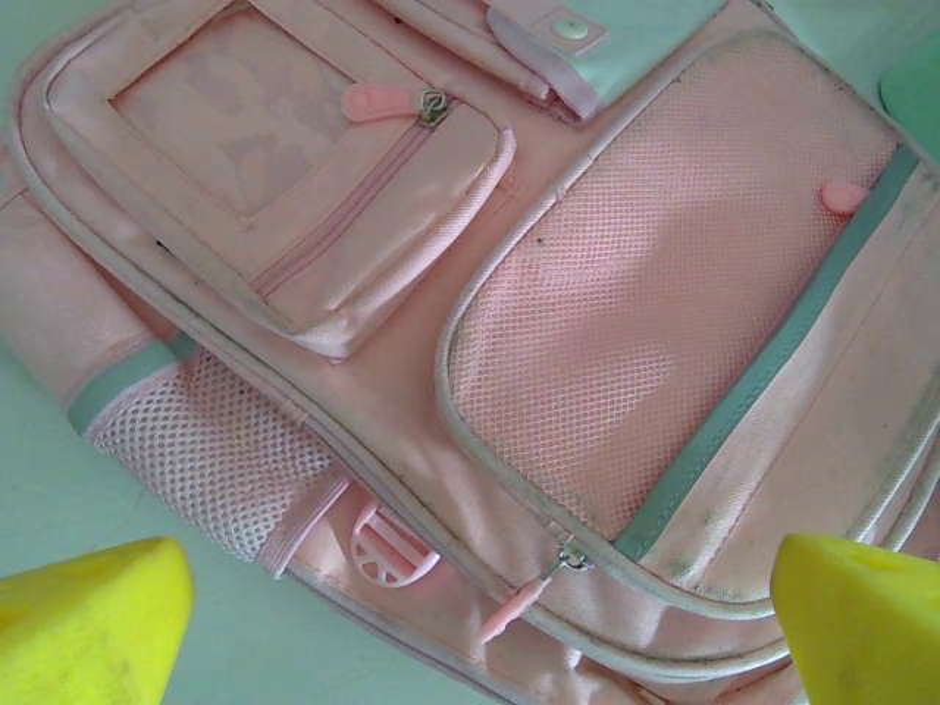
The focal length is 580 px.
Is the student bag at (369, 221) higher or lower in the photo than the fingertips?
Higher.
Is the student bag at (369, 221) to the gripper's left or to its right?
Left.
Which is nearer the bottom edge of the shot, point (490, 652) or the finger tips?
Point (490, 652).
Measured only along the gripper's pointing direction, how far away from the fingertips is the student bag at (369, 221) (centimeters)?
12.7 centimeters.
